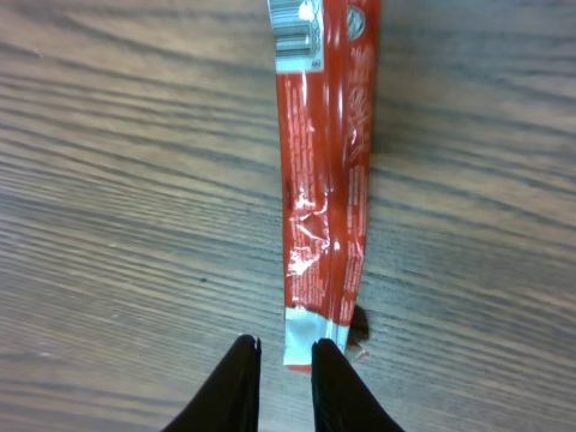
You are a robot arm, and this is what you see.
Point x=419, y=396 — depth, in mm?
162

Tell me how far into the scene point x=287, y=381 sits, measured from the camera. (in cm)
17.3

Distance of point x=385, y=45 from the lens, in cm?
11.3

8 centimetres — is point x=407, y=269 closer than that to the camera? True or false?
false

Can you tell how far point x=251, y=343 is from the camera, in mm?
87

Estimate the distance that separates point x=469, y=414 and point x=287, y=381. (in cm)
7.7

